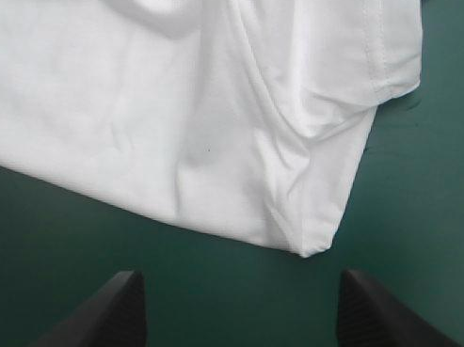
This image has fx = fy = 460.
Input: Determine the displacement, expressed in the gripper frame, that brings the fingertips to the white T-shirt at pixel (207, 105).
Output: 14 millimeters to the left; 26 millimeters up; 132 millimeters forward.
